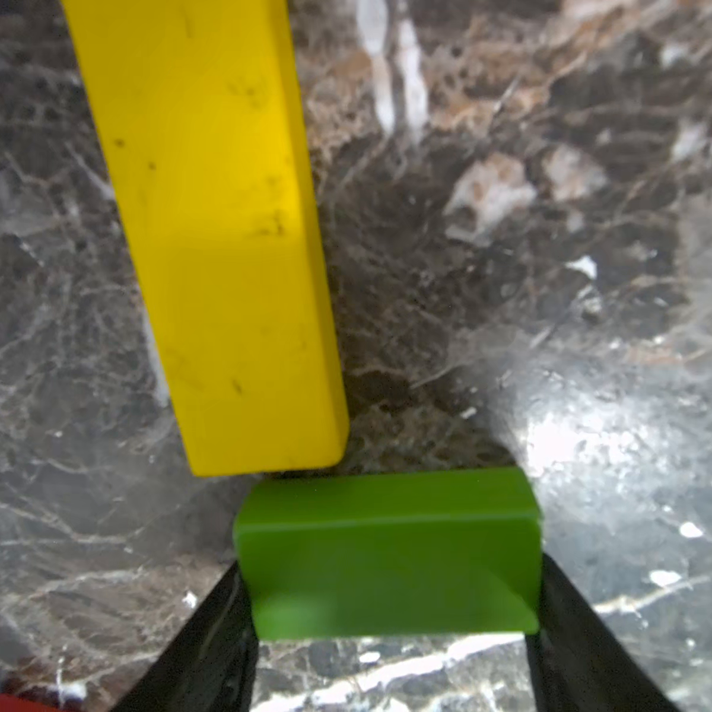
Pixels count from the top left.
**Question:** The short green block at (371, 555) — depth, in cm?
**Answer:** about 7.6 cm

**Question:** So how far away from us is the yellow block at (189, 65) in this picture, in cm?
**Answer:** about 5.7 cm

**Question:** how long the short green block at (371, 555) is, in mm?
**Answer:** about 58 mm

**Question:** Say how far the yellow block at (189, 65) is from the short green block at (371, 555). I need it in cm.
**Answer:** about 8.1 cm

